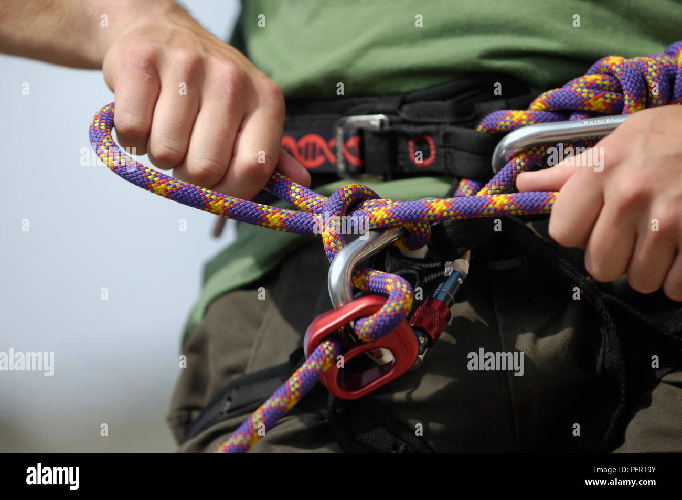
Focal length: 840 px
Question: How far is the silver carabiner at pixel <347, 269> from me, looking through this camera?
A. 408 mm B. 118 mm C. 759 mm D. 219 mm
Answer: A

